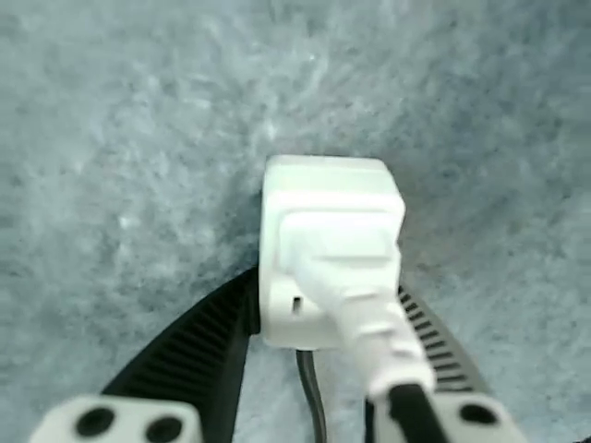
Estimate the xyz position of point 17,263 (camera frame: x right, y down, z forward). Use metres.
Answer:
(-0.070, 0.010, 0.105)

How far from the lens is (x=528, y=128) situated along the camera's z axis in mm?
99

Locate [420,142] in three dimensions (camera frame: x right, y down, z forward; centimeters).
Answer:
(2.9, -1.9, 9.7)

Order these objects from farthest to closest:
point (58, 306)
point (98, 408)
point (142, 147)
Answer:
point (58, 306) → point (142, 147) → point (98, 408)

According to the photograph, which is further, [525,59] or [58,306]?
[58,306]

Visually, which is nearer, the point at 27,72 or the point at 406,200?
the point at 27,72

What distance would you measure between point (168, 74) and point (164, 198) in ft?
0.097

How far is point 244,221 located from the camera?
0.348 ft

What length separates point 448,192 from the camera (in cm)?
10.7

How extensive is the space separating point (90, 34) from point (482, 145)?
0.087 metres

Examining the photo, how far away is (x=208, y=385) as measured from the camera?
8.5 cm

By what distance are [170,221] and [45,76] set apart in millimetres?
40

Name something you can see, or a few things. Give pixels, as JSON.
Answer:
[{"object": "white socket", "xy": [324, 185]}]

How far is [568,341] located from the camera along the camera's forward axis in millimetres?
151

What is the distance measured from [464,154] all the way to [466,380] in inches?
2.02

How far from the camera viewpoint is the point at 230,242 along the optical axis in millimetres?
109

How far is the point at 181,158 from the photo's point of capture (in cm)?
9.5

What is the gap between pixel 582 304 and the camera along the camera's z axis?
0.140 meters
